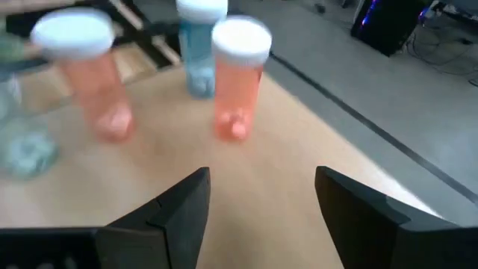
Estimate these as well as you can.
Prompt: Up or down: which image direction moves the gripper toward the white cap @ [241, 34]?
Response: up

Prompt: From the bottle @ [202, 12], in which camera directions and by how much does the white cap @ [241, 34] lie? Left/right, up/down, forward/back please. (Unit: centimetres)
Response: right by 2.0 cm / down by 1.8 cm / back by 1.7 cm

